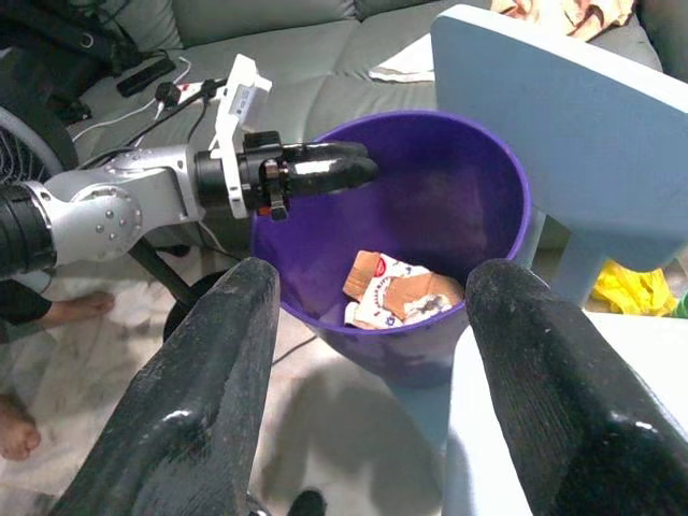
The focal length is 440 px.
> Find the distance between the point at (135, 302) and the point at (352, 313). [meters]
0.803 m
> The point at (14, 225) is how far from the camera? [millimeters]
250 mm
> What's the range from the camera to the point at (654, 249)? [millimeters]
417 mm
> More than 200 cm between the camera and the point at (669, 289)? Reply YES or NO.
NO
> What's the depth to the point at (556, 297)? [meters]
0.076 m
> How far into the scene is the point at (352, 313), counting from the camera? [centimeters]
64.3 cm
